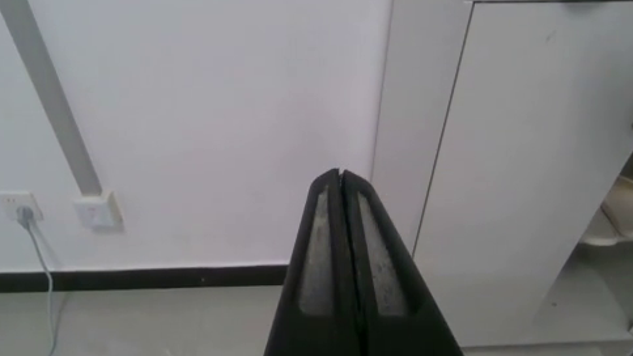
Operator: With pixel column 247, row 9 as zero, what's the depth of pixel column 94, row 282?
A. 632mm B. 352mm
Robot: B
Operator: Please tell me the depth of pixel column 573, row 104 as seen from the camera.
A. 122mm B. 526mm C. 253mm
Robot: B
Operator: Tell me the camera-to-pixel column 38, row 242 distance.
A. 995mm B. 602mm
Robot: A
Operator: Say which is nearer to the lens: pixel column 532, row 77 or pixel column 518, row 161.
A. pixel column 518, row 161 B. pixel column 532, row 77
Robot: B
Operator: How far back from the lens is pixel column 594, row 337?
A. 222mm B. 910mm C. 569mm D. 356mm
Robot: B
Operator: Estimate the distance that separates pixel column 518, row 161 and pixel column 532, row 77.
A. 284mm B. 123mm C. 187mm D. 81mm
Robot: B
